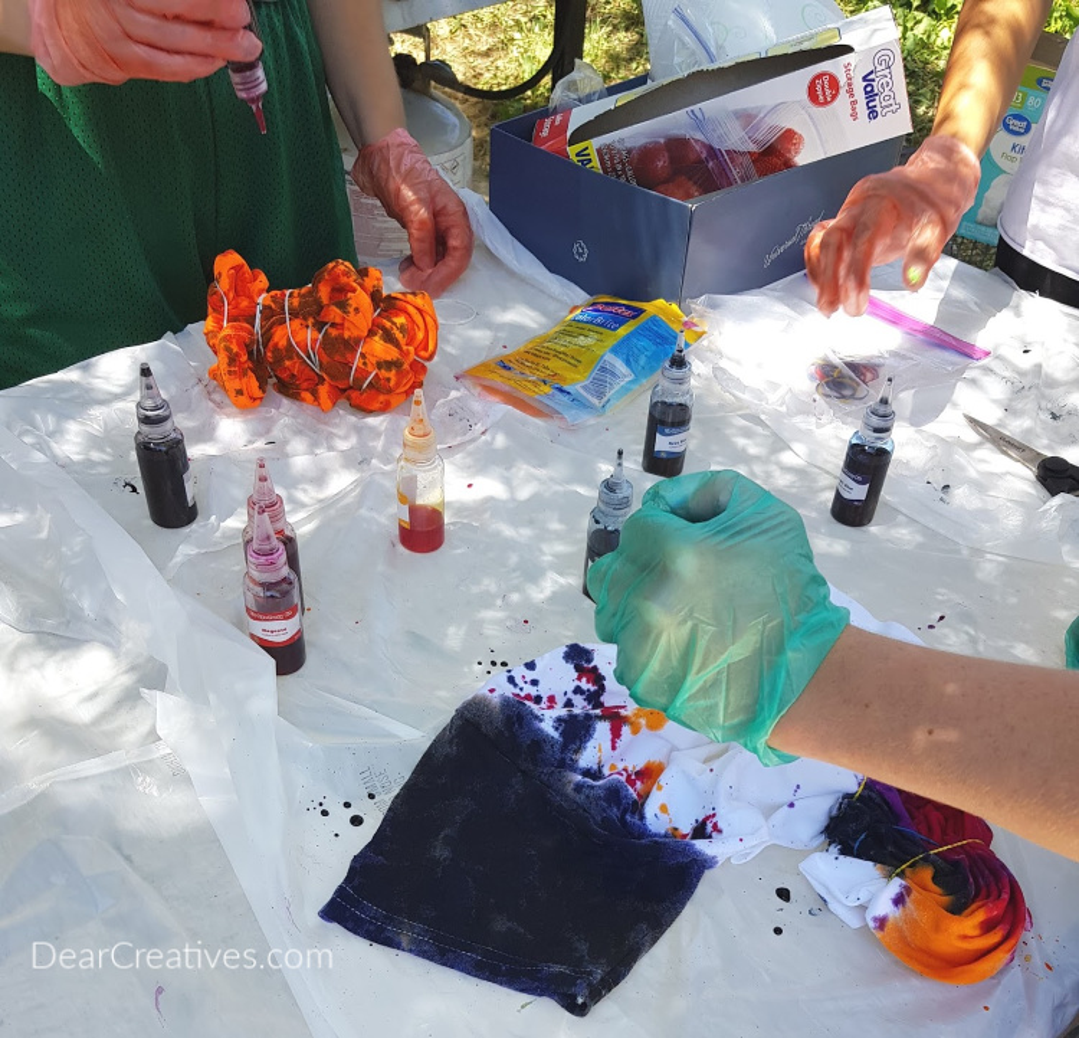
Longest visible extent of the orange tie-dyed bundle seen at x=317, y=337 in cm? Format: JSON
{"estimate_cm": 15.9}
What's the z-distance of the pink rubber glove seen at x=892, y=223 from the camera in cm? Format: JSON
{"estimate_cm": 112.5}
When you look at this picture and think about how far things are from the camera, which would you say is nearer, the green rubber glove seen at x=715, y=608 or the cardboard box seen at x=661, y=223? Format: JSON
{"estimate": "green rubber glove"}
